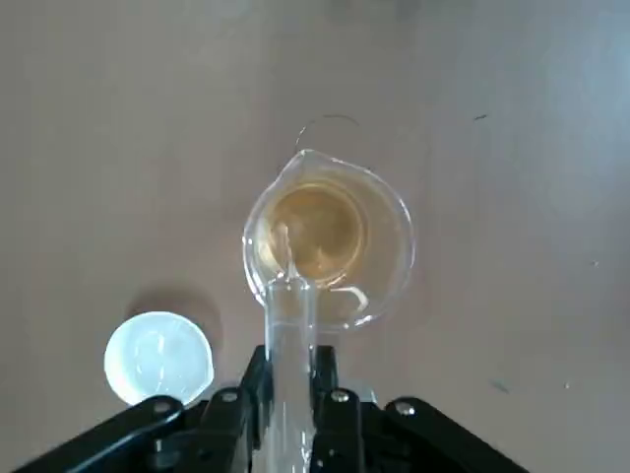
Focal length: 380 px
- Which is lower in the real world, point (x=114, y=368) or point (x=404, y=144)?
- Of point (x=114, y=368) and point (x=404, y=144), point (x=404, y=144) is lower.
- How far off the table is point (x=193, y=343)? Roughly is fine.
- Measured up from the table, point (x=193, y=343) is at 1 inch.
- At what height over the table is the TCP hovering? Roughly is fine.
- To bring its tips level with the table, the hand must descend 5 inches.
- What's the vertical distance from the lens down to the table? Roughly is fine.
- The lens's height over the table is 10 inches.
